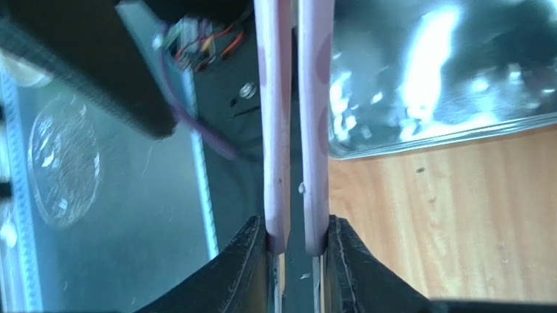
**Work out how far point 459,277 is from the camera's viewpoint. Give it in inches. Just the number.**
11.4

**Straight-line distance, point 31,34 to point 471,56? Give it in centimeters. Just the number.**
24.0

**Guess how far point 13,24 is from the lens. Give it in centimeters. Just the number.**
12.8

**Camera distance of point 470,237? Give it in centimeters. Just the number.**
28.7

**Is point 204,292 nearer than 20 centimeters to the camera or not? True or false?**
True

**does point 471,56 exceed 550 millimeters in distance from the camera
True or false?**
False

